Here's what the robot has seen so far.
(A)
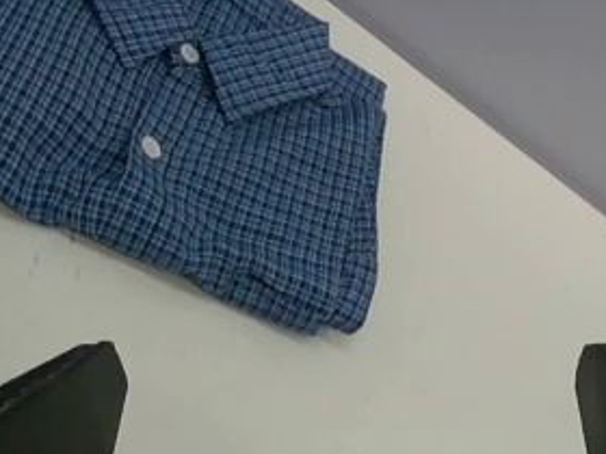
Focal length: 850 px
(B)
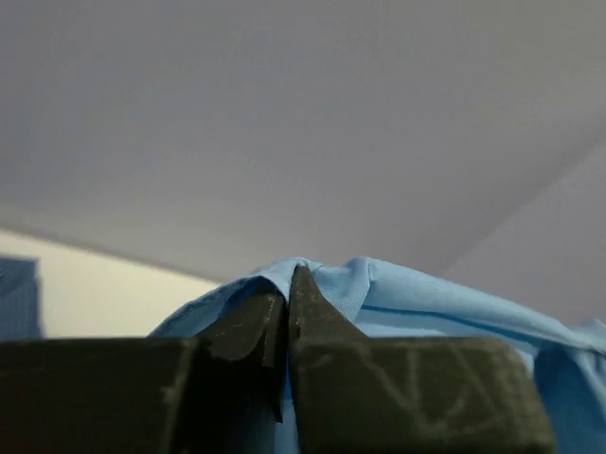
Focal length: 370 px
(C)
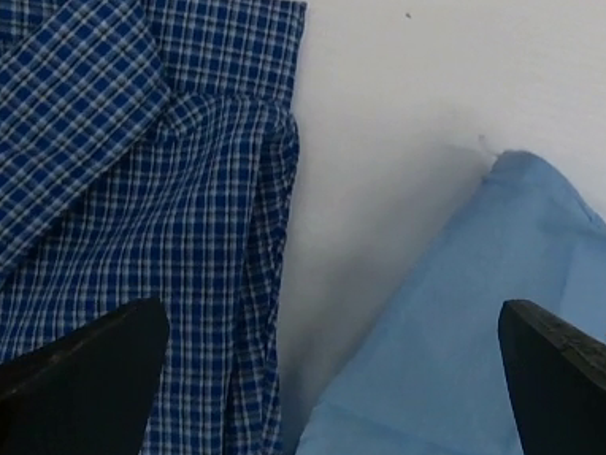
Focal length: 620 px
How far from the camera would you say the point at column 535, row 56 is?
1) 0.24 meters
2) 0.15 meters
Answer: 1)
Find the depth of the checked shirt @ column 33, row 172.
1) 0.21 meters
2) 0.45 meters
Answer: 1)
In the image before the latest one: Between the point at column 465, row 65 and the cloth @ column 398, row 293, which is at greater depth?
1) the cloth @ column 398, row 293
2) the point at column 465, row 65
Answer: 2)
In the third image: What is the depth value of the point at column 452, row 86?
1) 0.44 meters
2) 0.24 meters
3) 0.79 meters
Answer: 2)
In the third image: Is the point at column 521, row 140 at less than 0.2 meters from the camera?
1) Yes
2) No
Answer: 2)
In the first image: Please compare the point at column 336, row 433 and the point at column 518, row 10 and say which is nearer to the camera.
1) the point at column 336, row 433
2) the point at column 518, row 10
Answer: 1)
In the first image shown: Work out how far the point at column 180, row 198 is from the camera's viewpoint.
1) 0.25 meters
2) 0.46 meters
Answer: 2)
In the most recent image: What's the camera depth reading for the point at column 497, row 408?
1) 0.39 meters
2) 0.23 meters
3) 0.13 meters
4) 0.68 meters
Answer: 2)
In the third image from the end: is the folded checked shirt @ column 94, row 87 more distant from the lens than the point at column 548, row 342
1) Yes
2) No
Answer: 2)
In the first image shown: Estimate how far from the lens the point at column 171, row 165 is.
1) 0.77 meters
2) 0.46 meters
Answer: 2)
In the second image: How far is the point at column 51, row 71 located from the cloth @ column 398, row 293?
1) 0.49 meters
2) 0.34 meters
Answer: 1)
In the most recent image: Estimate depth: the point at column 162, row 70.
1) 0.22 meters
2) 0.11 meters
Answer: 1)
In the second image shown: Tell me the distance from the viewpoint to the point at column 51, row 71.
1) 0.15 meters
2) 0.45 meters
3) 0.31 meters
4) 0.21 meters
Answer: 2)
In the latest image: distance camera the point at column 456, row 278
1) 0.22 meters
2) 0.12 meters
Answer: 1)
